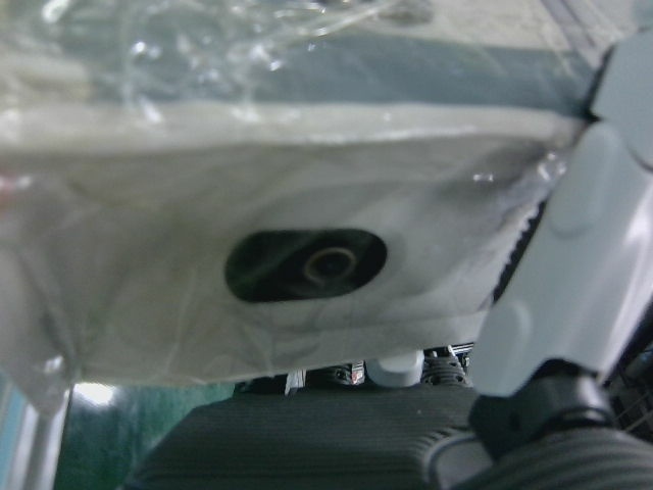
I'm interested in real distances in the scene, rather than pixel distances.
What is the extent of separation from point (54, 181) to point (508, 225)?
0.402 ft

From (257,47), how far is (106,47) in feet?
0.110

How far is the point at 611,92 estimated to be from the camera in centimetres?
10.0

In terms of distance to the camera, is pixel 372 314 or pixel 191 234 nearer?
pixel 191 234

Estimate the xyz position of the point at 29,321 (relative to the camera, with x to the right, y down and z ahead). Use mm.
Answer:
(-83, 20, 131)

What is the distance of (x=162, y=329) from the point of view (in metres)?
0.153

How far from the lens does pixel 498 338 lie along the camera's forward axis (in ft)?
0.352

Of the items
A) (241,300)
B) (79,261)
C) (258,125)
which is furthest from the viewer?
(241,300)

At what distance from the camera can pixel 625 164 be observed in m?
0.095

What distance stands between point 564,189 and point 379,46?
56 mm

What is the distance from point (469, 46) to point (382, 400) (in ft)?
0.377

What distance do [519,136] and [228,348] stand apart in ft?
0.380

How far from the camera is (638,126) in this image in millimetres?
101

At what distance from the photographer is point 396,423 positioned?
0.150 meters

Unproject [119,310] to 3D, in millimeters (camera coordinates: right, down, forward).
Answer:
(-63, 19, 144)

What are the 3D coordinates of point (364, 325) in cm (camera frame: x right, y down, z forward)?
(1.3, 2.8, 17.3)

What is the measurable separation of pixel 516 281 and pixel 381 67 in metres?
0.060

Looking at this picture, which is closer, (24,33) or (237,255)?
(24,33)

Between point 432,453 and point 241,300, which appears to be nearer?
point 432,453

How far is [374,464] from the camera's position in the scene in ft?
0.423

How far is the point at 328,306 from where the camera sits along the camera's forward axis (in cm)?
16.1

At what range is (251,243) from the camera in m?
0.134

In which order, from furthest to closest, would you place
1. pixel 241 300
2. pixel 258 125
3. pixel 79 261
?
1. pixel 241 300
2. pixel 79 261
3. pixel 258 125
